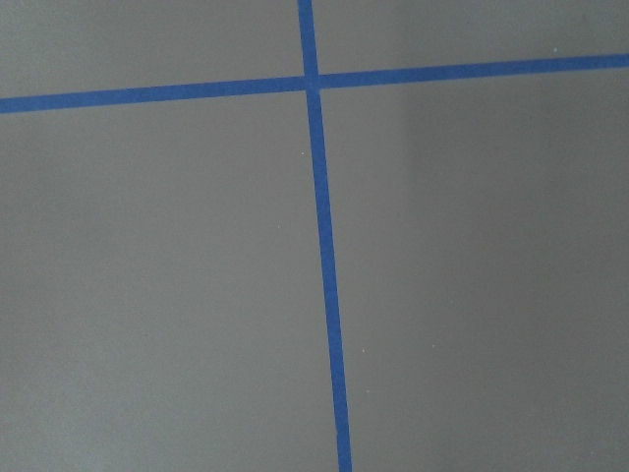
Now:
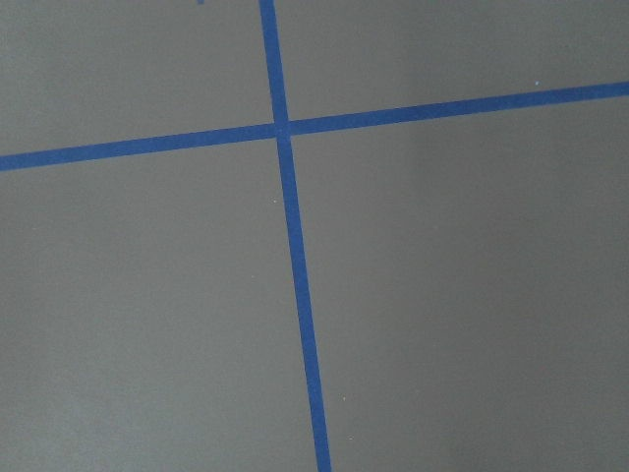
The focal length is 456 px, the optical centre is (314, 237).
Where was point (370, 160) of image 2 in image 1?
[395, 117]
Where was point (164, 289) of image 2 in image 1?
[191, 235]
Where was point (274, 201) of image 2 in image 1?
[301, 152]
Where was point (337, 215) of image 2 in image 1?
[361, 169]
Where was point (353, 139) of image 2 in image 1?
[379, 95]
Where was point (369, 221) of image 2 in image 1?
[391, 176]
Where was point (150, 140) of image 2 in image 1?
[183, 87]
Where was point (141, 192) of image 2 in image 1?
[171, 138]
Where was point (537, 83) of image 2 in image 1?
[555, 50]
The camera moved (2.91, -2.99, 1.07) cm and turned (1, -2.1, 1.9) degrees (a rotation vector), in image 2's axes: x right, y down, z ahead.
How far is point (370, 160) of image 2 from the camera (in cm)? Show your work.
In image 1: (395, 117)
Lens distortion: small
With the camera's turn undone = (395, 117) rotated by (-1, 2.1, -1.9) degrees = (408, 122)
Shift in x = 408 − 370 = 38 px
Pixels from centre = 408 − 314 = 94 px
Depth = (focal length × move right − pixels from centre × move ahead) ÷ shift = (456 × 2.91 − 94 × 1.07) ÷ 38 = (1326.96 − 100.58) ÷ 38 = 1226.38 ÷ 38 = 32.3 cm
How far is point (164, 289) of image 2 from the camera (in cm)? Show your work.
In image 1: (191, 235)
Lens distortion: small
With the camera's turn undone = (191, 235) rotated by (-1, 2.1, -1.9) degrees = (209, 247)
Shift in x = 209 − 164 = 45 px
Pixels from centre = 209 − 314 = -105 px
Depth = (focal length × move right − pixels from centre × move ahead) ÷ shift = (456 × 2.91 − (-105) × 1.07) ÷ 45 = (1326.96 − (-112.35)) ÷ 45 = 1439.31 ÷ 45 = 32.0 cm
